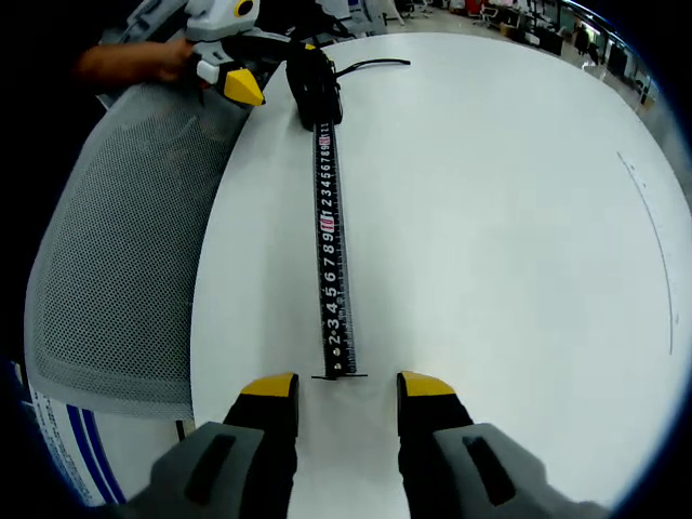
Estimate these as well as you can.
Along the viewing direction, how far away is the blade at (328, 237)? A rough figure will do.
The camera is separated from the blade at (328, 237) by 160mm.
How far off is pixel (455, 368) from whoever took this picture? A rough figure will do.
Pixel (455, 368) appears at a camera distance of 123mm.
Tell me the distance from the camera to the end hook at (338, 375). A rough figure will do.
In this image, the depth of the end hook at (338, 375) is roughly 128mm.
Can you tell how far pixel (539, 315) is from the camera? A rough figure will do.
From the viewpoint of this photo, pixel (539, 315) is 116mm away.
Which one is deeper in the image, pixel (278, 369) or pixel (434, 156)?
Seen from the camera, of pixel (434, 156) and pixel (278, 369) the further one is pixel (434, 156).
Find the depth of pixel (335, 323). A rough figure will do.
The image puts pixel (335, 323) at a depth of 138mm.
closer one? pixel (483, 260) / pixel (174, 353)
In the comparison between pixel (483, 260) and pixel (174, 353), the closer to the camera is pixel (483, 260).
